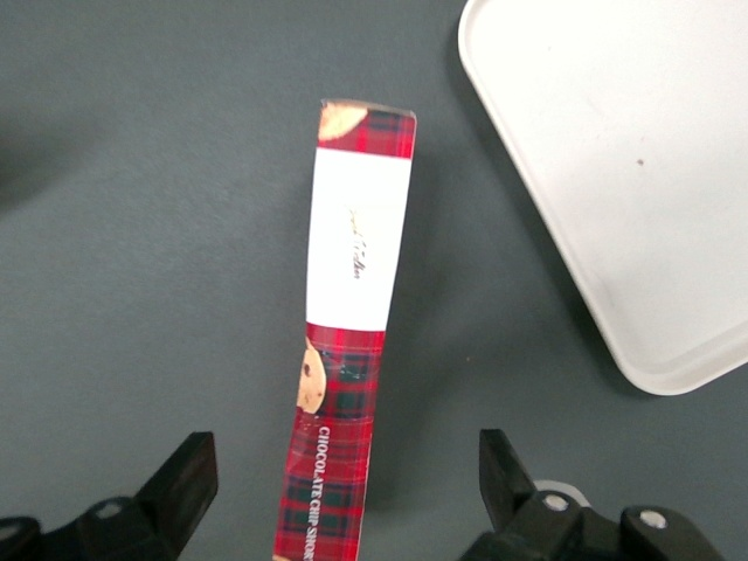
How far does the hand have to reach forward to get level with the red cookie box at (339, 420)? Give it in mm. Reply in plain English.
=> Close to 30 mm.
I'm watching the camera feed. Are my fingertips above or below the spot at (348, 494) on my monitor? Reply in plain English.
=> The fingertips appear above the spot at (348, 494) in the photo.
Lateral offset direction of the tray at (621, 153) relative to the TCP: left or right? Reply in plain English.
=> Easy: right.
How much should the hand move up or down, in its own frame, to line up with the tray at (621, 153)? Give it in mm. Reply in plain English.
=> 112 mm up in the tool frame.
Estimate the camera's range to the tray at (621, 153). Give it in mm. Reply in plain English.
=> It's 264 mm away.
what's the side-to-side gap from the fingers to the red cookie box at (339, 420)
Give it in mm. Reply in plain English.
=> Maybe 4 mm left.
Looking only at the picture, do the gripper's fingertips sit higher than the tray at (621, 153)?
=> No.
